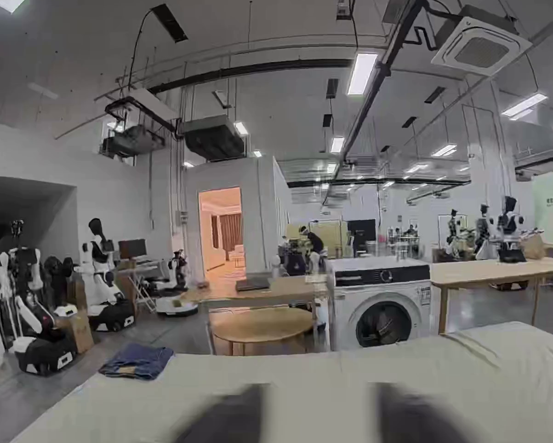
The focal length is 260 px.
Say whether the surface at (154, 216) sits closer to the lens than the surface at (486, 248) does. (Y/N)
N
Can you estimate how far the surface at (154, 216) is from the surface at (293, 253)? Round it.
It's about 4.1m.
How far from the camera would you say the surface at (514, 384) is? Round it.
Approximately 0.4m.
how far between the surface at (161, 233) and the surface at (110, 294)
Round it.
My estimate is 2.7m.
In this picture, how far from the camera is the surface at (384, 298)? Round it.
That's 1.3m.
